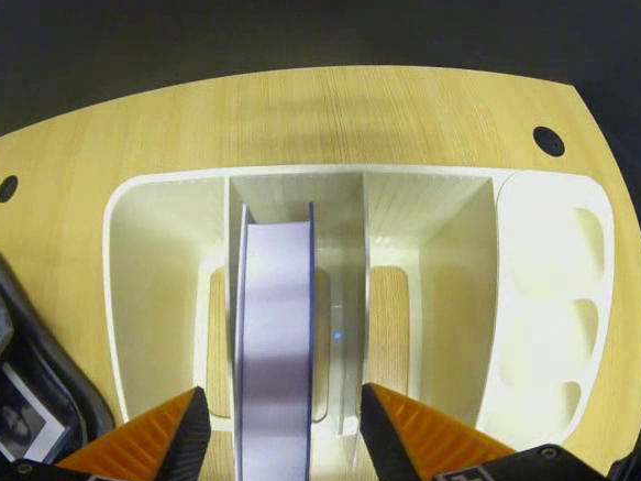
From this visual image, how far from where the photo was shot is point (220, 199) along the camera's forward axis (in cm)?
22.9

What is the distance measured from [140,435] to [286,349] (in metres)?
0.066

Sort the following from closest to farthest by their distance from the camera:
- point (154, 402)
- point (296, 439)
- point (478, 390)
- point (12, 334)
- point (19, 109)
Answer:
1. point (296, 439)
2. point (478, 390)
3. point (154, 402)
4. point (12, 334)
5. point (19, 109)

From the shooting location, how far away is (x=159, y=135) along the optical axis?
428 mm

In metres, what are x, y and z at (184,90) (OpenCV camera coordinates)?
(-0.192, -0.254, 0.451)

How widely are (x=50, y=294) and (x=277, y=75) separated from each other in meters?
0.465

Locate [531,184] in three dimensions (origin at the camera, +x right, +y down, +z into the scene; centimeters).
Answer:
(13.5, -4.1, 19.4)

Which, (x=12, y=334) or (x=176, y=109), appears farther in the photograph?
(x=176, y=109)

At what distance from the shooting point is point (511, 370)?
0.187 m

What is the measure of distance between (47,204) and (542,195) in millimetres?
584

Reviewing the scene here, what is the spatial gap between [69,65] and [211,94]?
210mm

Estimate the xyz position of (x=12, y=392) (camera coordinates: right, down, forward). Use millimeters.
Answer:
(-395, 224, 286)

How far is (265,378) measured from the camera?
12.5 centimetres

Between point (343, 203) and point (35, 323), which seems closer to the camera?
point (343, 203)

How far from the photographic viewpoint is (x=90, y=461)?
68 millimetres

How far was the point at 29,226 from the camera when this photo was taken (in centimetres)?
39.8

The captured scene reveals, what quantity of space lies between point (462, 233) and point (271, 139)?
27.1cm

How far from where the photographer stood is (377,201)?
0.235m

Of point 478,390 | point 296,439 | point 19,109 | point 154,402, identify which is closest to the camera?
point 296,439

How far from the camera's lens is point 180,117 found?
436 mm

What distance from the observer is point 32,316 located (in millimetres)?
337

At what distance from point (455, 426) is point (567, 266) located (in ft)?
0.518
